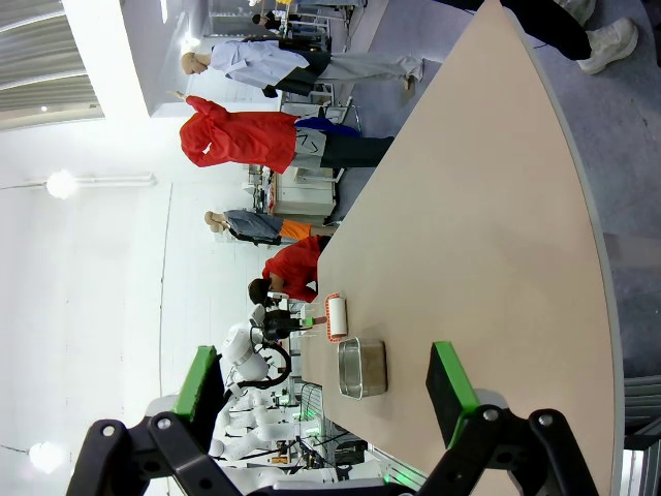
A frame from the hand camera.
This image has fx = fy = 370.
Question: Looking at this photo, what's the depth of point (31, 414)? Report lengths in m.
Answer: 3.35

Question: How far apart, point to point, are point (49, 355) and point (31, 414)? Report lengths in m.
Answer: 0.86

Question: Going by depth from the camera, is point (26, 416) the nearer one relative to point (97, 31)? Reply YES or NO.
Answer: NO.

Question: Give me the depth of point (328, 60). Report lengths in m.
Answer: 2.24

